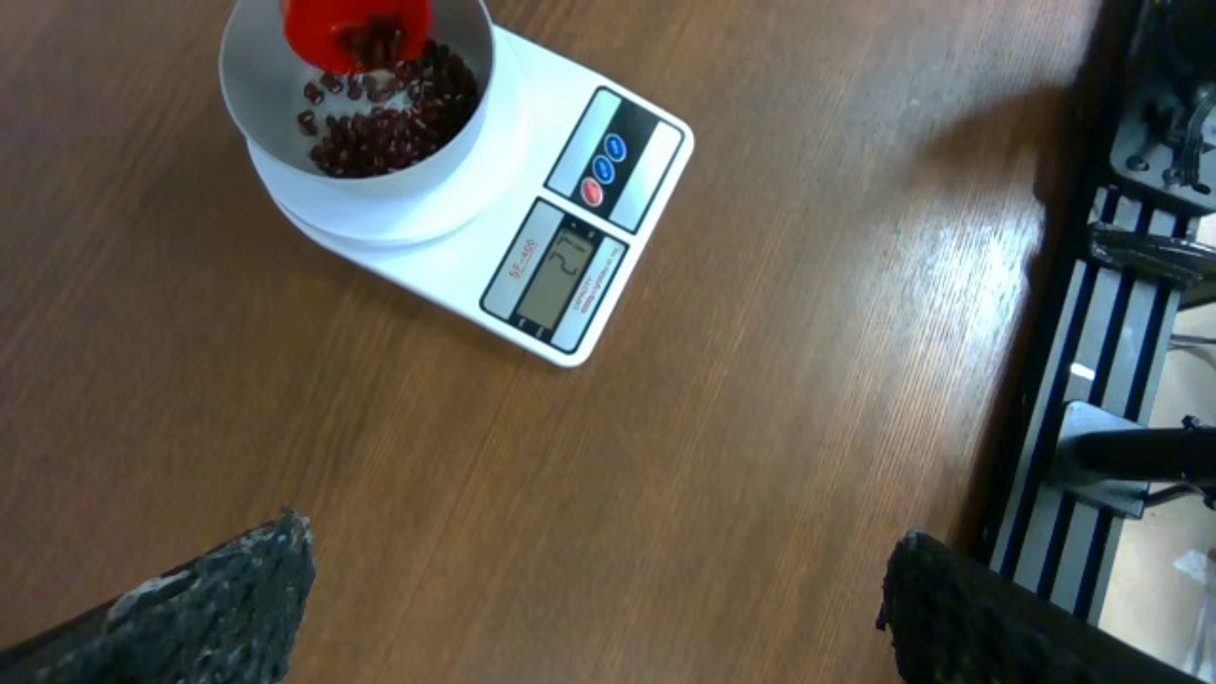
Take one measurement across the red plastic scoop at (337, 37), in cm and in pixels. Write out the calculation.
True size ~ 5.5 cm
Opposite edges: (287, 37), (426, 37)
Apparent size = 426 - 287 = 139 px
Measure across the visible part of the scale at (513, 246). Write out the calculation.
True size ~ 15.4 cm
Opposite edges: (401, 286), (525, 40)
Apparent size = sqrt((525 - 401)**2 + (286 - 40)**2) = 275 px
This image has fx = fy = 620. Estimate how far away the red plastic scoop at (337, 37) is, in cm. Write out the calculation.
Depth = focal length * true size / apparent size = 620 * 5.5 / 139 = 24.5 cm
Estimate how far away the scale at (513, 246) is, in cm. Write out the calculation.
Depth = focal length * true size / apparent size = 620 * 15.4 / 275 = 34.7 cm
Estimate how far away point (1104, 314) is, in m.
0.338
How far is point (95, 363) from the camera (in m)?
0.327
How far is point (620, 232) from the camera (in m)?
0.333
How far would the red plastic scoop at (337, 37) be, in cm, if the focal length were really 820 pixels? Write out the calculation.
Depth = focal length * true size / apparent size = 820 * 5.5 / 139 = 32.4 cm
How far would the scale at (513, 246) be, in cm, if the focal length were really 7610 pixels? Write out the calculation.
Depth = focal length * true size / apparent size = 7610 * 15.4 / 275 = 426.2 cm
